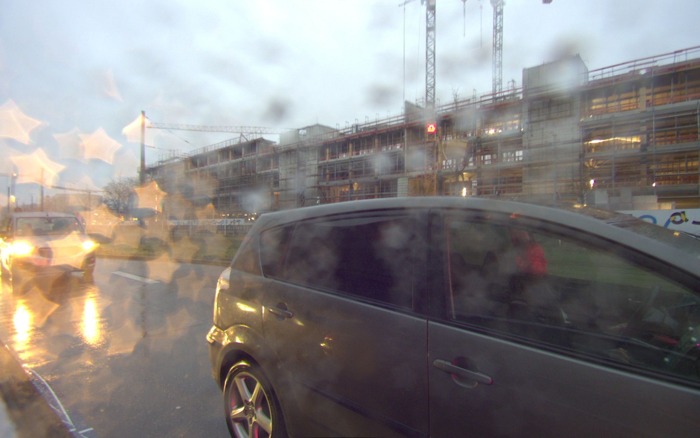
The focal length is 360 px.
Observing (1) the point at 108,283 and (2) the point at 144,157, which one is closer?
(1) the point at 108,283

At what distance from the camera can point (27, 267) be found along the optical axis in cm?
907

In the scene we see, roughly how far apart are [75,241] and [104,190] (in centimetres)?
2352

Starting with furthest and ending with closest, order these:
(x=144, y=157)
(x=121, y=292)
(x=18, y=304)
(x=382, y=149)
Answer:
1. (x=382, y=149)
2. (x=144, y=157)
3. (x=18, y=304)
4. (x=121, y=292)

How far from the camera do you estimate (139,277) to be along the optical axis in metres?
9.67

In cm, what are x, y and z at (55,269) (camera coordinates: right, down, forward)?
(-754, 130, 950)

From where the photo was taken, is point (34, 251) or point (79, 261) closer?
point (34, 251)

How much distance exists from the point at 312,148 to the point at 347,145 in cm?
692

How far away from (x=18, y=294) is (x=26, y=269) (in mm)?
610

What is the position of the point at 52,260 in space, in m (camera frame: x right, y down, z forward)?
(-7.54, 1.07, 9.38)

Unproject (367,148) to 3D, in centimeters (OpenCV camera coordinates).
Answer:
(409, -1188, 6430)

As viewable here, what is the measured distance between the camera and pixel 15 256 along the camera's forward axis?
9.07 metres

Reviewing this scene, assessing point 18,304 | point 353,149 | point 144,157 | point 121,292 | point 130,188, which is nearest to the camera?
point 121,292

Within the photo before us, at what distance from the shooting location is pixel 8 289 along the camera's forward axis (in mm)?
8771

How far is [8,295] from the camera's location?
878 centimetres

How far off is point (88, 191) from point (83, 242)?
33.5 m

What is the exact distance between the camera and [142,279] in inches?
376

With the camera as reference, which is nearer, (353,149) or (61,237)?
(61,237)

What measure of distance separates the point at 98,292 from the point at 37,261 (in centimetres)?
299

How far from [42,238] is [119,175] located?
77.8ft

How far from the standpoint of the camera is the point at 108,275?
10221 mm

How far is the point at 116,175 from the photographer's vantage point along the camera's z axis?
30251mm

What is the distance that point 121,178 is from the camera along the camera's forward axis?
99.4 ft
